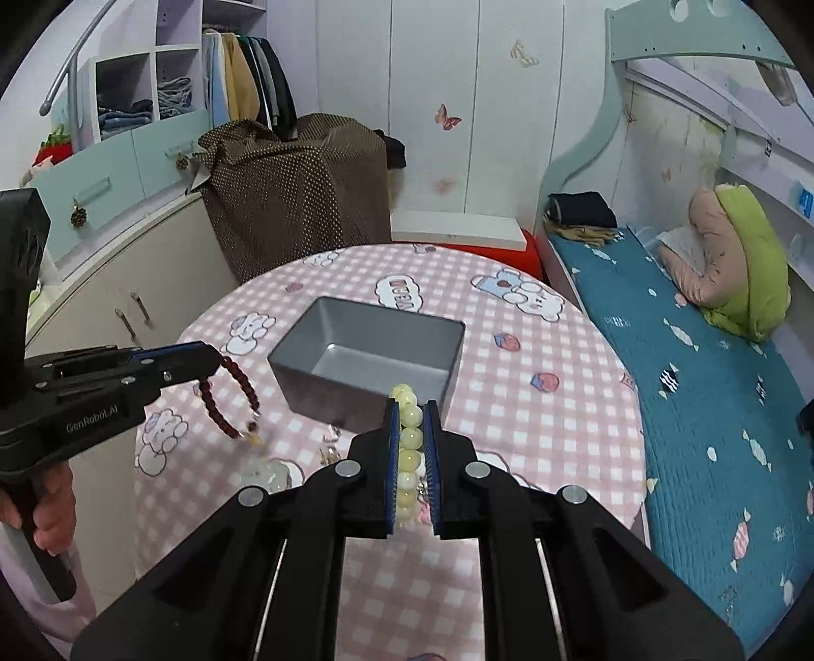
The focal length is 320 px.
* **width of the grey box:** 4.5 inches.
